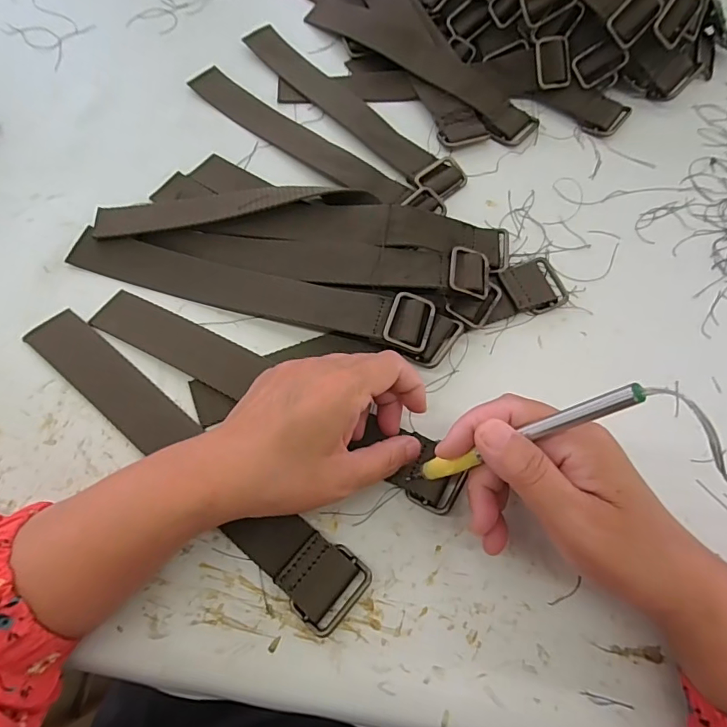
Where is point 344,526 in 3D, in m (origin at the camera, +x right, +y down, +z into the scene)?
(-0.011, 0.098, 0.282)

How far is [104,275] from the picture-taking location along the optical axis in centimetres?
35.2

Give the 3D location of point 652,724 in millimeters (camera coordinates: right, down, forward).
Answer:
(149, 186, 241)

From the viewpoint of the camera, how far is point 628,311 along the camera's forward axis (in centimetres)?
34.6

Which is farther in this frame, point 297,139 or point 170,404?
point 297,139

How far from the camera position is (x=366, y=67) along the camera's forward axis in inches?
17.78

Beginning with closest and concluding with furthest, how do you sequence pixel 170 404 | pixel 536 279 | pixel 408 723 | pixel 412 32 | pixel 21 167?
pixel 408 723, pixel 170 404, pixel 536 279, pixel 21 167, pixel 412 32

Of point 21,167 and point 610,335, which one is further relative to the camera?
point 21,167

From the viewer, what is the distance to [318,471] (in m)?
0.244

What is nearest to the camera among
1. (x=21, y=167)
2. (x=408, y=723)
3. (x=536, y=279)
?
(x=408, y=723)

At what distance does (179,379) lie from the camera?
1.039ft

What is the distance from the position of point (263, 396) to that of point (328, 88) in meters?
0.334

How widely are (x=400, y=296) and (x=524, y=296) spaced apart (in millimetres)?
92

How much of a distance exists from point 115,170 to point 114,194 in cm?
2.7

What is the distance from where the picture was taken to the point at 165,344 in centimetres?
32.7

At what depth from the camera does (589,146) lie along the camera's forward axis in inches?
16.26

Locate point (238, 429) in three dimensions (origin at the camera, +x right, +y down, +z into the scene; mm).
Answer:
(-65, 34, 245)

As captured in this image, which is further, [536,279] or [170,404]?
[536,279]

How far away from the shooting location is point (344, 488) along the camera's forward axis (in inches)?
9.97

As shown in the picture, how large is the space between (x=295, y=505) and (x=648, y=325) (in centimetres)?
28.1

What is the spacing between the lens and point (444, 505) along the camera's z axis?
27.8cm

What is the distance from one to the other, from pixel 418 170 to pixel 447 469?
10.25 inches

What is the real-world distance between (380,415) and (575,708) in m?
0.185
